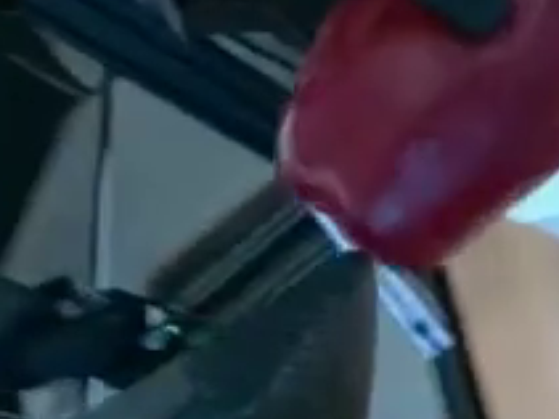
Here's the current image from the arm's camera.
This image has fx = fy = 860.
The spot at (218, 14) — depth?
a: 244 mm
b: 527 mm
a

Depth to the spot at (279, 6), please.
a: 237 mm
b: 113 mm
a

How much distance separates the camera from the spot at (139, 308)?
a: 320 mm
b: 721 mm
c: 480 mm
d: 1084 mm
b

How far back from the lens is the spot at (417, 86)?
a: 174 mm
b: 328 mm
a

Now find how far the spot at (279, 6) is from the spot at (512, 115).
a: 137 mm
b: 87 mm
b

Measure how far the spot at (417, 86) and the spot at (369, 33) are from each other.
16 mm.

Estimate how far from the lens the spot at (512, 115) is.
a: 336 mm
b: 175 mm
b

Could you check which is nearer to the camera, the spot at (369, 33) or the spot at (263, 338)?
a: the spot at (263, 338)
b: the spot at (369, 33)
a

